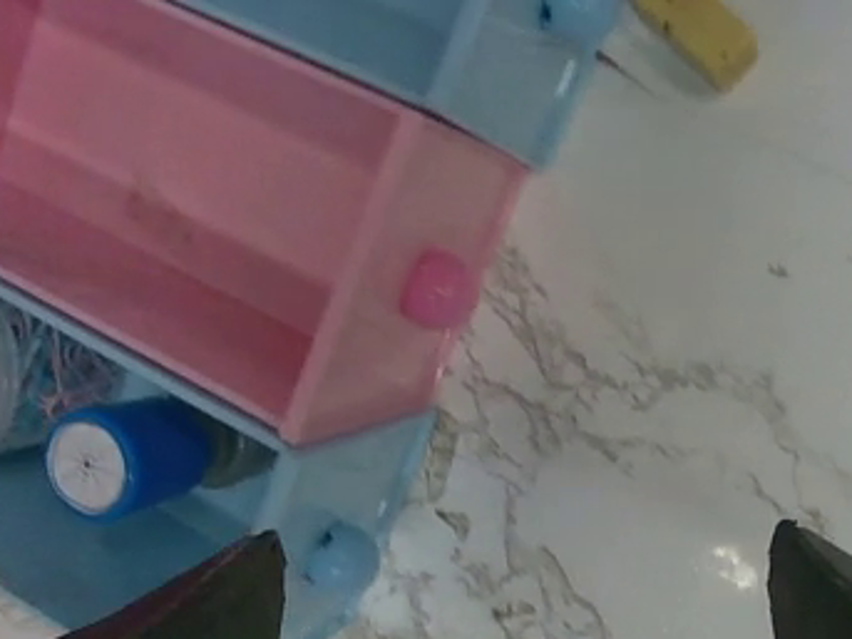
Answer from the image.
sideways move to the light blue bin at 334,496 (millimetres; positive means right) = -46
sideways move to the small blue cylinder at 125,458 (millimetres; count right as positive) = -95
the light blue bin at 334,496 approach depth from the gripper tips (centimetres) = 5.6
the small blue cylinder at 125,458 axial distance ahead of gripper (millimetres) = 61
